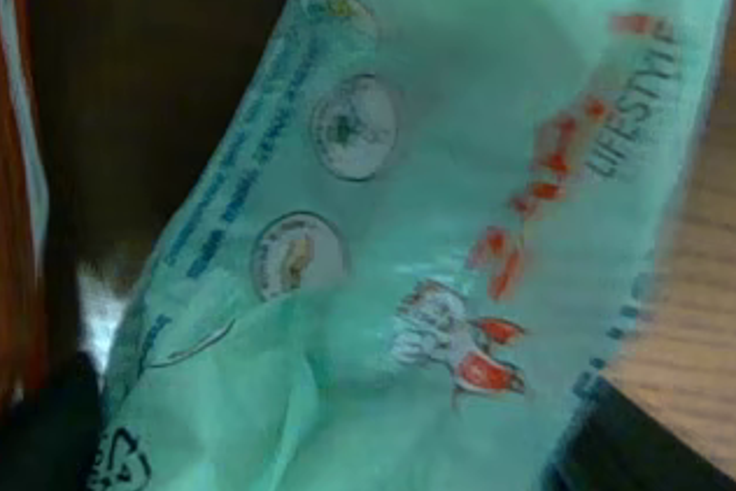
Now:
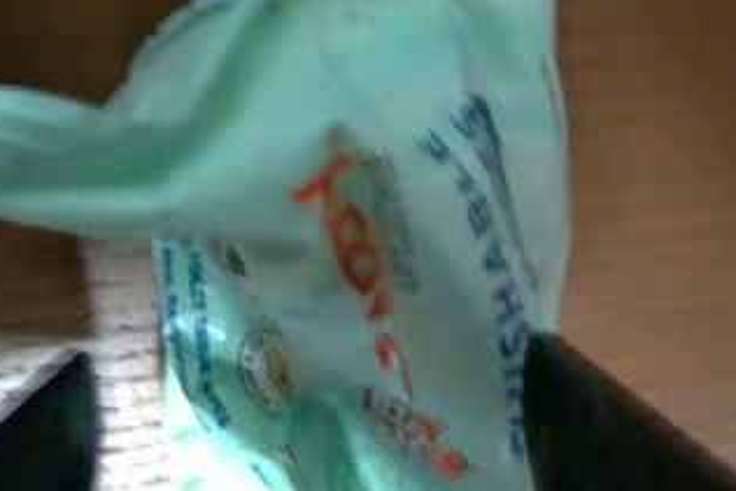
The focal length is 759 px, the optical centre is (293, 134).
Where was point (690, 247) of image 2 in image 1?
out of view
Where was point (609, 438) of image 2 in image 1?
on the gripper
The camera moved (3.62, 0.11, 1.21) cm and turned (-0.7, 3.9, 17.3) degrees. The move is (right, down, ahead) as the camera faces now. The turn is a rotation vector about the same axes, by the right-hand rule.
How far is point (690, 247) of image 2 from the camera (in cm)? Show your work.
Same point in image 1: out of view, so can't triangulate
Depth by eye: about 14.0 cm
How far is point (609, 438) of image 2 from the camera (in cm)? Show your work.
Same point in image 1: it moves with the camera, so can't triangulate
Depth by eye: about 6.9 cm
